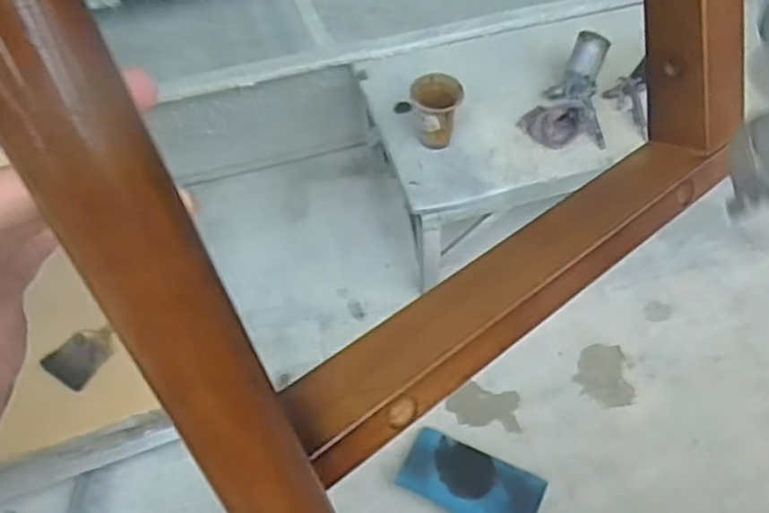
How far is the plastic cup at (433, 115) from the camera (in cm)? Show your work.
Edge pixels: (437, 72), (437, 149)
Real size: about 16.9 cm
Size in pixels = 149 - 72 = 77 px
Focal length: about 690 px
Depth = focal length * real size / size in pixels = 690 * 16.9 / 77 = 151.4 cm
